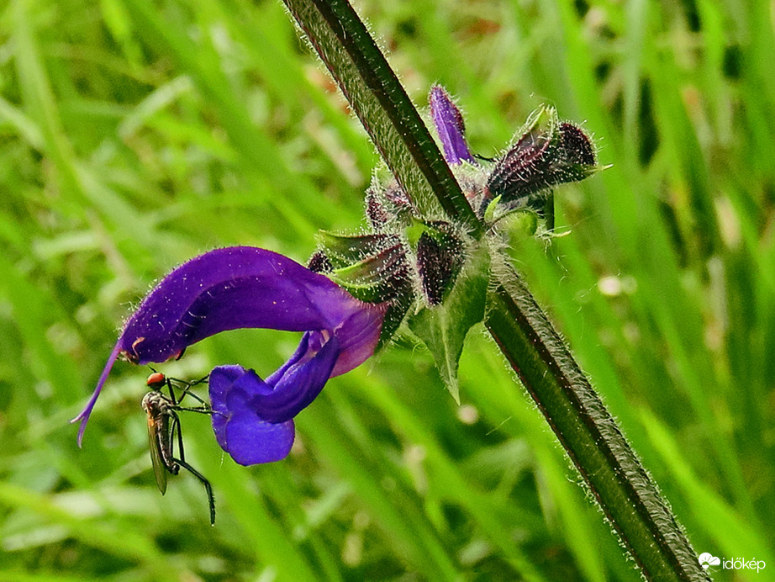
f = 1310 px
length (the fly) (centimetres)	1.3
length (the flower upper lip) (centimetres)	1.8
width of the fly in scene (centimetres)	0.5
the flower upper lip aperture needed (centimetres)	0.6
